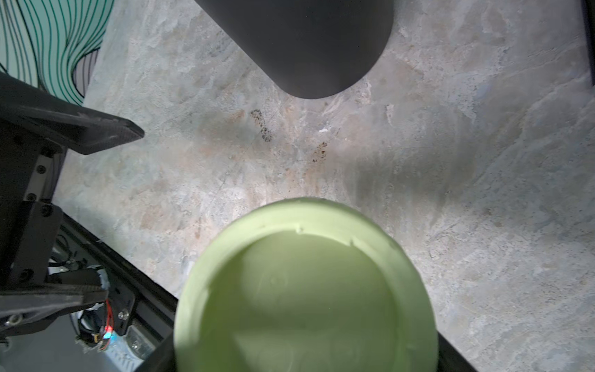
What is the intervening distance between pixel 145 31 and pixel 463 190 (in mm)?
617

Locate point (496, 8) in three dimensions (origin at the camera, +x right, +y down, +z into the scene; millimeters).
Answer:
(214, -178, 250)

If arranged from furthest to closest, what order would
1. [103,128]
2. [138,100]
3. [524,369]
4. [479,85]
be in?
[138,100]
[479,85]
[524,369]
[103,128]

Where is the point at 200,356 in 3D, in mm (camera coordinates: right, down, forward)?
(-29, 49, 71)

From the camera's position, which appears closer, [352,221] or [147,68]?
[352,221]

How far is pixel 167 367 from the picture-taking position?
0.072 meters

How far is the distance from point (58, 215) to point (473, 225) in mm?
352

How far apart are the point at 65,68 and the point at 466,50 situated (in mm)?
789

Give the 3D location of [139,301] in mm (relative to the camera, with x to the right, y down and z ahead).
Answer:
(-255, 174, 377)

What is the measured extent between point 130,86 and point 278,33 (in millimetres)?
425

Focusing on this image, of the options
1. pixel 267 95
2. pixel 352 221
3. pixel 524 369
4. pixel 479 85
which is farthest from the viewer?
pixel 267 95

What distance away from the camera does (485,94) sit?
0.243m

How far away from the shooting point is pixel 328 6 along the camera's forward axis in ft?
0.628

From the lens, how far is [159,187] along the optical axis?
0.401m

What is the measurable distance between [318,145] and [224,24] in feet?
0.518

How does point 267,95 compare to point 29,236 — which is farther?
point 267,95

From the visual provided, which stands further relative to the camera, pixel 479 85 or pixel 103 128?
pixel 479 85

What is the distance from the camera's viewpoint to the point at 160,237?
384 mm

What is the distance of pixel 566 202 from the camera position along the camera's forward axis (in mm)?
206

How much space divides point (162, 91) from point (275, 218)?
473 mm

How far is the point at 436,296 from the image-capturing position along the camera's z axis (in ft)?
0.765

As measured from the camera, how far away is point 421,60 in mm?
272

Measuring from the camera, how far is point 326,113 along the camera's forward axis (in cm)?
30.7
